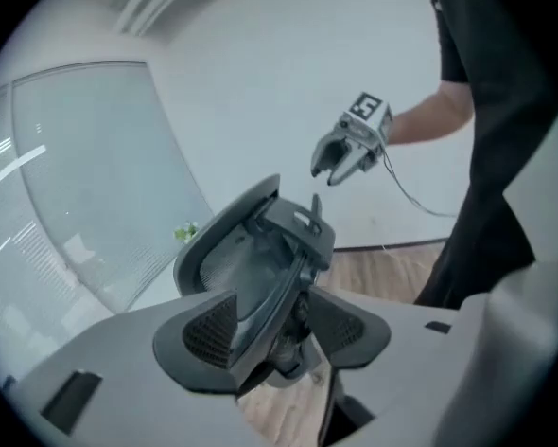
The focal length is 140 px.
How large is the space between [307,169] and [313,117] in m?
0.360

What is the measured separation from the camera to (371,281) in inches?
43.77

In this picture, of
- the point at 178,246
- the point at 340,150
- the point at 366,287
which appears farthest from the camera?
the point at 366,287

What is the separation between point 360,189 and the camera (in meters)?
1.018

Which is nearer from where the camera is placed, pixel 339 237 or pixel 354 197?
pixel 354 197

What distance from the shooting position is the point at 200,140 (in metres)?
0.966

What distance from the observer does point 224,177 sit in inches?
44.56

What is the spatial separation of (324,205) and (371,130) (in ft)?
3.155

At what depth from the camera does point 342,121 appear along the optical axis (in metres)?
0.237

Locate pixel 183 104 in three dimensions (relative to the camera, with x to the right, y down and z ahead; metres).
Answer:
(-0.760, -0.953, 0.805)

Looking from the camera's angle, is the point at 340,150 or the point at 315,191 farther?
the point at 315,191

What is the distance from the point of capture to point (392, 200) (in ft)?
3.314

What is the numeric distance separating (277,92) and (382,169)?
90.7 cm

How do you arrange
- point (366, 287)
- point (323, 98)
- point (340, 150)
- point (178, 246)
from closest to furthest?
point (340, 150) < point (323, 98) < point (178, 246) < point (366, 287)

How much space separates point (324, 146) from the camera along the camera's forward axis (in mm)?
268

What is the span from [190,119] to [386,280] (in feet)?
7.026

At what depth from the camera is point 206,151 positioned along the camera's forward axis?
3.320 ft

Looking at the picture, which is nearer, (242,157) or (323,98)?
(323,98)

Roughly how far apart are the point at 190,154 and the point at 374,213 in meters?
1.668

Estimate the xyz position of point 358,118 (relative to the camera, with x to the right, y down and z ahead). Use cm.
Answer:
(15.0, -19.5, 21.2)

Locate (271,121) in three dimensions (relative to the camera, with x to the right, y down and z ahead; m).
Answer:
(-0.045, -0.688, 0.844)

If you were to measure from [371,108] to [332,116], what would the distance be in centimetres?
74.8

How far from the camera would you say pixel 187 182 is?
1.026 meters
